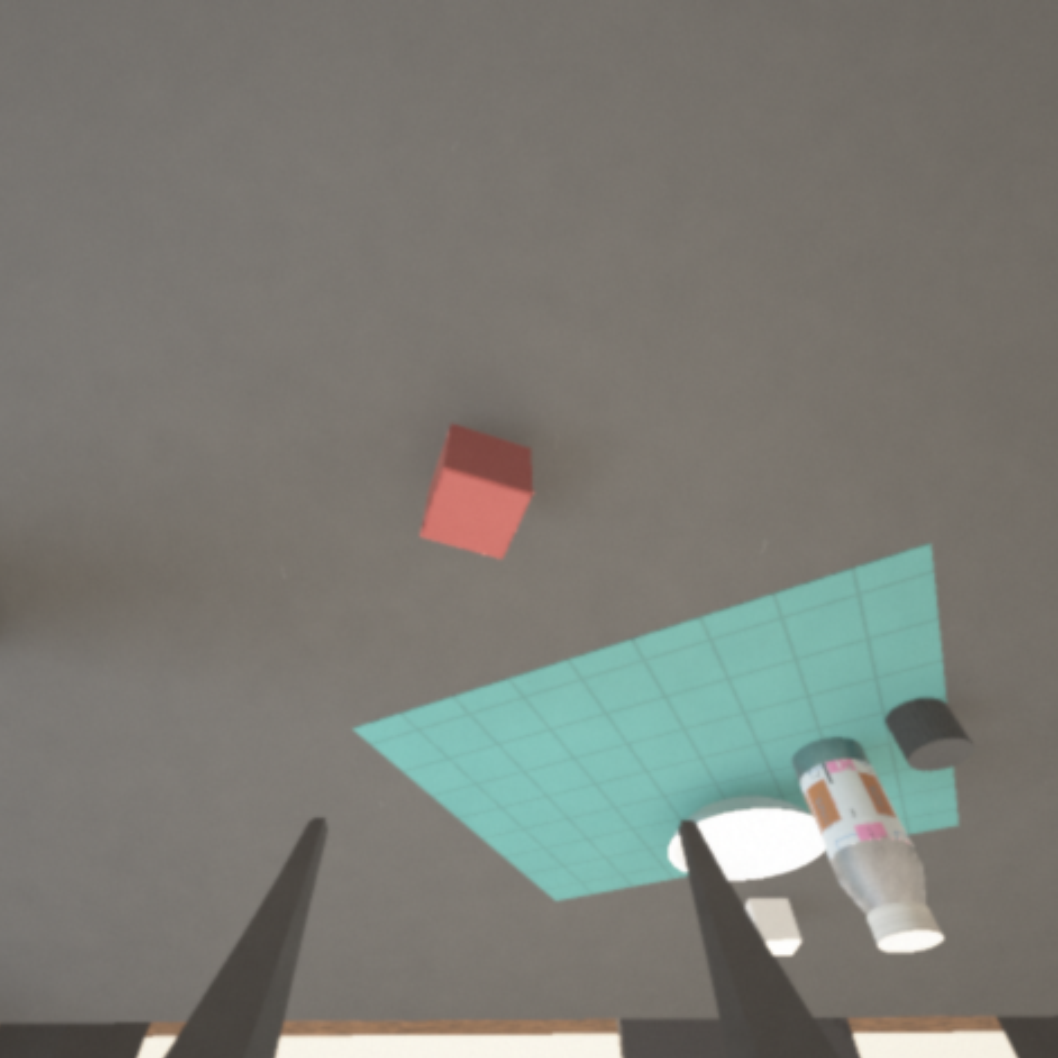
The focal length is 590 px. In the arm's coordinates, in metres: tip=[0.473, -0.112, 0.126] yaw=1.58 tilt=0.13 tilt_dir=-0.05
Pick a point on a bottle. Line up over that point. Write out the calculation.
Bottle: at (865, 843)
Where the gripper would land: (507, 422)
Offset right in the image ≈ 0.195 m
Offset up in the image ≈ -0.218 m
Image right, in the arm's axes = (cos(yaw), sin(yaw)) = (cos(1.58), sin(1.58)) = (-0.009, 1.000)
Image up, in the arm's axes = (-sin(yaw), cos(yaw)) = (-1.000, -0.009)
Move = offset right × image right + offset up × image up = 0.195 × (-0.009, 1.000) + (-0.218) × (-1.000, -0.009) = (0.216, 0.197) m
New position = tip + move = (0.473, -0.112) + (0.216, 0.197) = (0.689, 0.085) m
Distance to move = √(0.216² + 0.197²) = 0.292 m
Lined up to begin with (within 0.02 m)? 0.292 ≥ 0.02, so no
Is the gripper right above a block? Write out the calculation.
Block: at (477, 493)
Where the gripper would land: (507, 422)
Offset right in the image ≈ -0.011 m
Offset up in the image ≈ -0.011 m
Image right, in the arm's axes = (cos(yaw), sin(yaw)) = (cos(1.58), sin(1.58)) = (-0.009, 1.000)
Image up, in the arm's axes = (-sin(yaw), cos(yaw)) = (-1.000, -0.009)
Move = offset right × image right + offset up × image up = -0.011 × (-0.009, 1.000) + (-0.011) × (-1.000, -0.009) = (0.011, -0.011) m
New position = tip + move = (0.473, -0.112) + (0.011, -0.011) = (0.484, -0.123) m
Distance to move = √(0.011² + (-0.011)²) = 0.016 m
Lined up (within 0.02 m)? 0.016 < 0.02, so yes
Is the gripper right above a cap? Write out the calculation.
Cap: at (928, 735)
Where the gripper would land: (507, 422)
Offset right in the image ≈ 0.232 m
Offset up in the image ≈ -0.177 m
Image right, in the arm's axes = (cos(yaw), sin(yaw)) = (cos(1.58), sin(1.58)) = (-0.009, 1.000)
Image up, in the arm's axes = (-sin(yaw), cos(yaw)) = (-1.000, -0.009)
Move = offset right × image right + offset up × image up = 0.232 × (-0.009, 1.000) + (-0.177) × (-1.000, -0.009) = (0.175, 0.234) m
New position = tip + move = (0.473, -0.112) + (0.175, 0.234) = (0.648, 0.122) m
Distance to move = √(0.175² + 0.234²) = 0.292 m
Lined up (within 0.02 m)? 0.292 ≥ 0.02, so no
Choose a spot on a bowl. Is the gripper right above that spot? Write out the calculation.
Bowl: at (755, 836)
Where the gripper would land: (507, 422)
Offset right in the image ≈ 0.187 m
Offset up in the image ≈ -0.339 m
Image right, in the arm's axes = (cos(yaw), sin(yaw)) = (cos(1.58), sin(1.58)) = (-0.009, 1.000)
Image up, in the arm's axes = (-sin(yaw), cos(yaw)) = (-1.000, -0.009)
Move = offset right × image right + offset up × image up = 0.187 × (-0.009, 1.000) + (-0.339) × (-1.000, -0.009) = (0.337, 0.190) m
New position = tip + move = (0.473, -0.112) + (0.337, 0.190) = (0.810, 0.078) m
Distance to move = √(0.337² + 0.190²) = 0.387 m
Lined up (within 0.02 m)? 0.387 ≥ 0.02, so no
